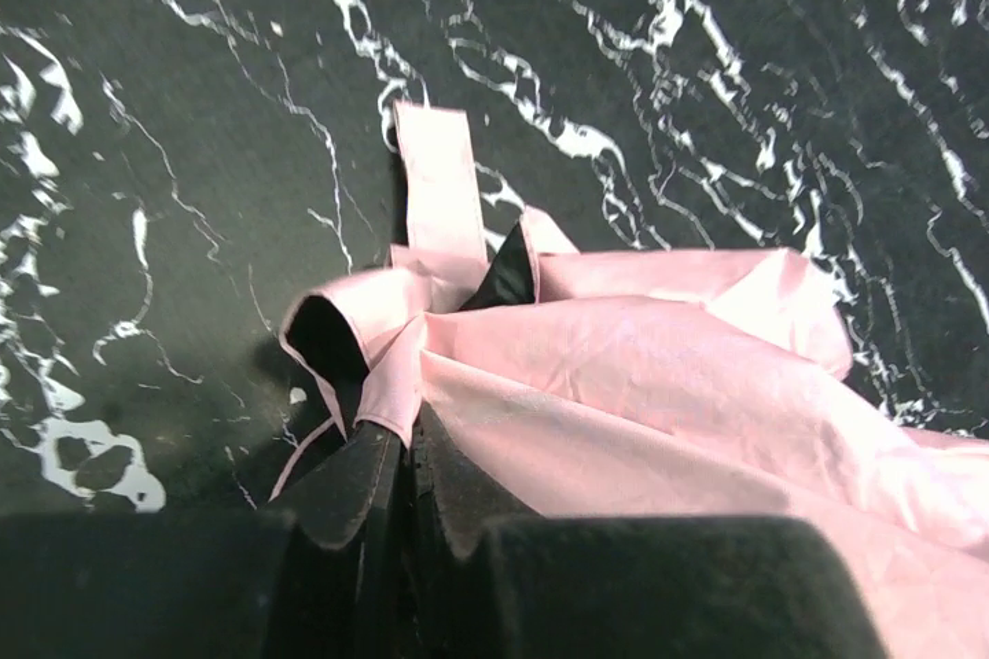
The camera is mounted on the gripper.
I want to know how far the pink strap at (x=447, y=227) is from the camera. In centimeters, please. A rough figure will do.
22 cm.
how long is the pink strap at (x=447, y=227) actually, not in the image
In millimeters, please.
57 mm.
